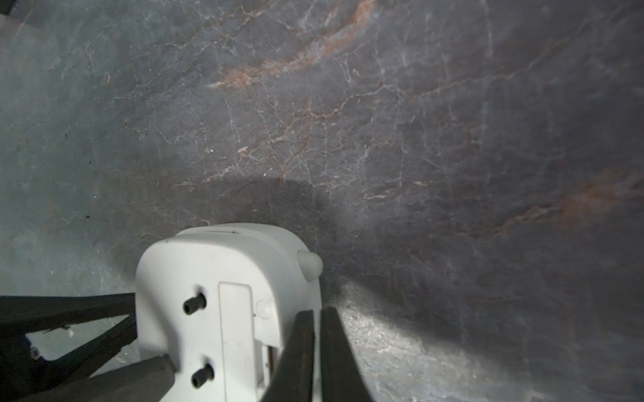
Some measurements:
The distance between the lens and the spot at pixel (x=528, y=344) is 4in.
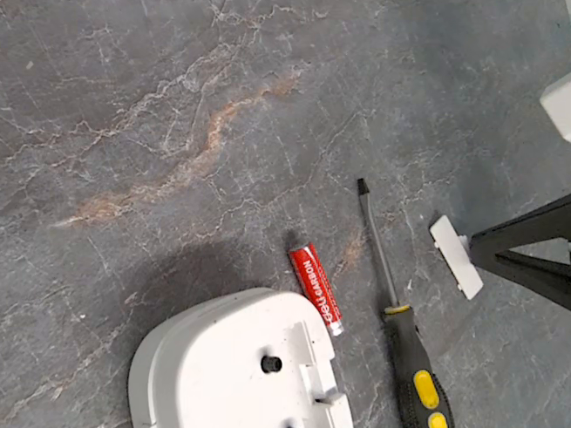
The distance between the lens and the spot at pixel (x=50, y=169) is 9in.
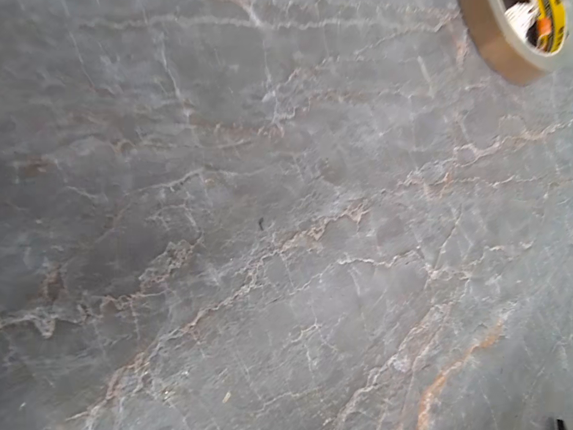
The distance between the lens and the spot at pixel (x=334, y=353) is 7in.
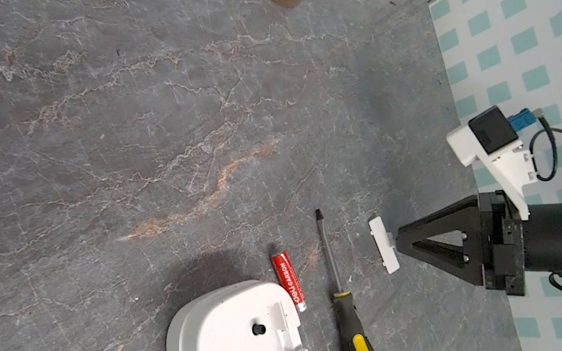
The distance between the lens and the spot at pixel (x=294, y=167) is 15in.
